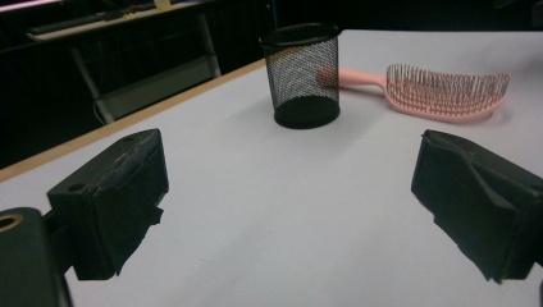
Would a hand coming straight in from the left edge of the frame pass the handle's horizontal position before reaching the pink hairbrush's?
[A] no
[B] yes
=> B
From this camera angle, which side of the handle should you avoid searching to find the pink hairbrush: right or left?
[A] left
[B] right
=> A
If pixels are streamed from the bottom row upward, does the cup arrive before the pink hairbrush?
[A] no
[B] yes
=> A
